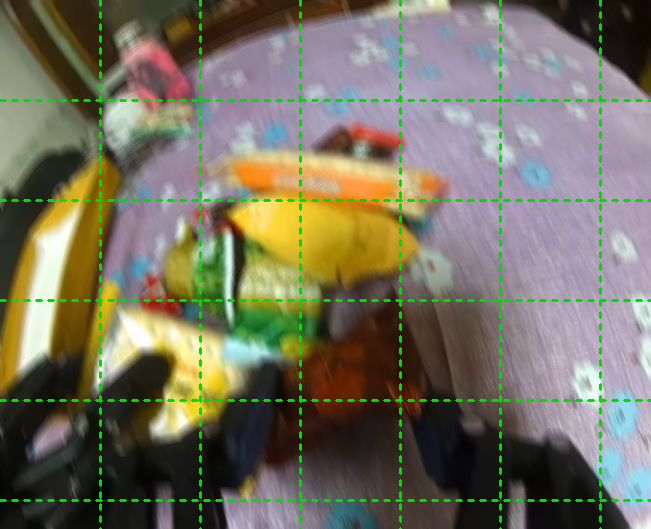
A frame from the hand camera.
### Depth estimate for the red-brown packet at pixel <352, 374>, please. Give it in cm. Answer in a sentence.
The red-brown packet at pixel <352, 374> has a depth from the camera of 9.2 centimetres.

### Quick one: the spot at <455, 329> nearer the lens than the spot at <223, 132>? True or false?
True.

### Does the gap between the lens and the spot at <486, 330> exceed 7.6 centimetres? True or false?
True.

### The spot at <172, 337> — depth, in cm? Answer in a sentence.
The spot at <172, 337> appears at a camera distance of 12.5 centimetres.

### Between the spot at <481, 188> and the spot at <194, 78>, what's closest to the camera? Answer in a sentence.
The spot at <481, 188> and the spot at <194, 78> differ in depth, and the closer of them is the spot at <481, 188>.

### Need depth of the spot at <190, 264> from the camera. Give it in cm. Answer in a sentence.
From the lens, the spot at <190, 264> is about 15.4 centimetres away.

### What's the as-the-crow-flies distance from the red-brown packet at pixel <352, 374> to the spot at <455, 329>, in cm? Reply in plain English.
Straight-line distance, the red-brown packet at pixel <352, 374> to the spot at <455, 329>: 6.0 centimetres.

